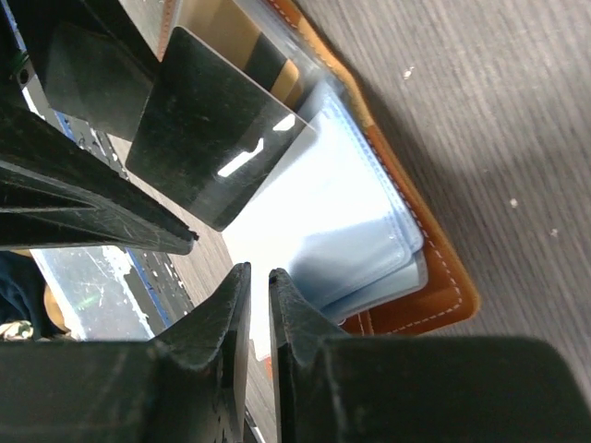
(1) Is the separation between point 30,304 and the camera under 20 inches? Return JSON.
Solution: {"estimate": false}
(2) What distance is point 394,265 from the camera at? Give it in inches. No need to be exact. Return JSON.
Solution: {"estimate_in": 5}
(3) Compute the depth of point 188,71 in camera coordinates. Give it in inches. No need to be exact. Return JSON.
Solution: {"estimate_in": 5}
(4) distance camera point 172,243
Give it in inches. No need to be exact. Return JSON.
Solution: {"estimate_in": 5}
